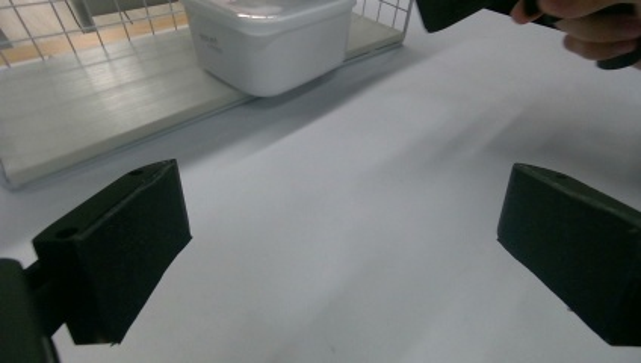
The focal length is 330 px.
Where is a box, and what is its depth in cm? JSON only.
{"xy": [269, 43], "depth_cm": 23.1}
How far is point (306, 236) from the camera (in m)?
0.194
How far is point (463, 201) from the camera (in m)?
0.222
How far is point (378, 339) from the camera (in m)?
0.154
